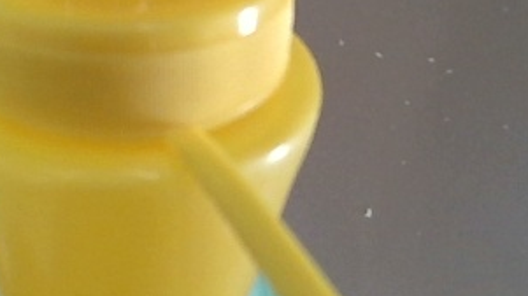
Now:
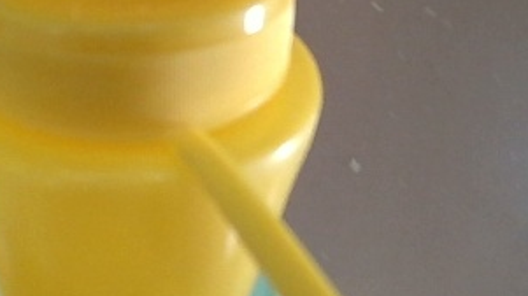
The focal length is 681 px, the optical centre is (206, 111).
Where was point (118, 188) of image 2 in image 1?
moved
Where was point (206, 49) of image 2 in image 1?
moved
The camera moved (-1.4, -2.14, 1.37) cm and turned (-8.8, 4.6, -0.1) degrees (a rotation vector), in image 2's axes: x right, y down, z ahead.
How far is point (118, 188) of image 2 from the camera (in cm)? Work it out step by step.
Match in image 1: it moved, so can't triangulate
Depth by eye: about 9.0 cm
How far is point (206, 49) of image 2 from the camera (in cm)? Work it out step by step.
Match in image 1: it moved, so can't triangulate
Depth by eye: about 10.1 cm
